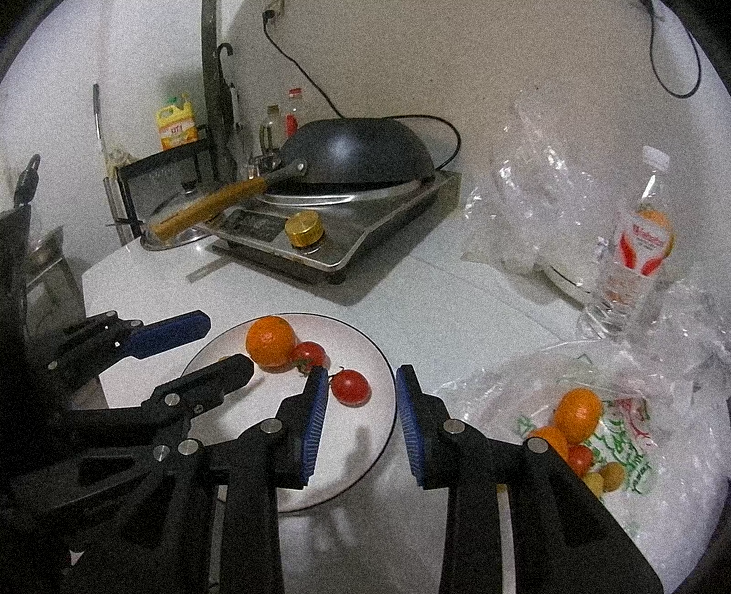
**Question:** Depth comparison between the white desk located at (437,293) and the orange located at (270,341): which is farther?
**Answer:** The white desk

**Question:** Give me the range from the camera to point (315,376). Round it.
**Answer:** Roughly 4 in

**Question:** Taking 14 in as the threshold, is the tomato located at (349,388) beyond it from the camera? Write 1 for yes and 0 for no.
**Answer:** 0

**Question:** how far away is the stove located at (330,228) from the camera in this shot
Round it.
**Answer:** Roughly 12 in

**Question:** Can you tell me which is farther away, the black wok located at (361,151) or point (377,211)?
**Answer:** The black wok located at (361,151)

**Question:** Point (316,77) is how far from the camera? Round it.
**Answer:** Roughly 23 in

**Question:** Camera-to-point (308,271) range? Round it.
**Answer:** Roughly 14 in

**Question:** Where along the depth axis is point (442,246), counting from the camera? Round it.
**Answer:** Roughly 17 in

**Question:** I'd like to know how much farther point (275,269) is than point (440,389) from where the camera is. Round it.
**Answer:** Roughly 6 in

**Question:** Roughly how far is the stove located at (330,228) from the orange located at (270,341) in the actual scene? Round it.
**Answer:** Roughly 6 in

